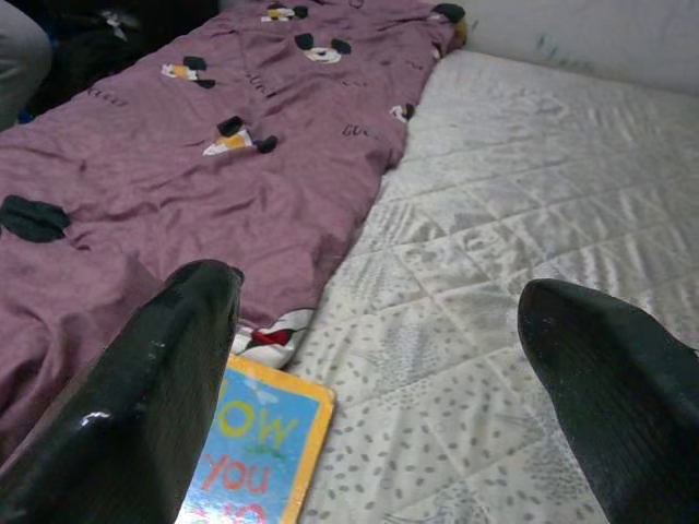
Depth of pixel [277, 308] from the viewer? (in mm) 456 millimeters
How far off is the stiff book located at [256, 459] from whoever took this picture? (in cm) 36.6 centimeters
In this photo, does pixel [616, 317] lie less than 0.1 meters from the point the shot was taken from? Yes
